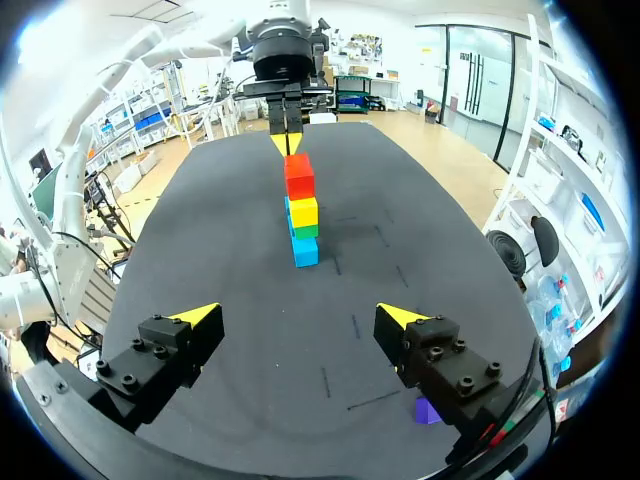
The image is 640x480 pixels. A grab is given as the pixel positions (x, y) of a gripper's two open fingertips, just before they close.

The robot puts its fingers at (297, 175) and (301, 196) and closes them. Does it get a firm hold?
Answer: No

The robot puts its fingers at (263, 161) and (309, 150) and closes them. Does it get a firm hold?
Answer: No

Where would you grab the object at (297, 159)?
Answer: [[277, 192], [320, 185]]

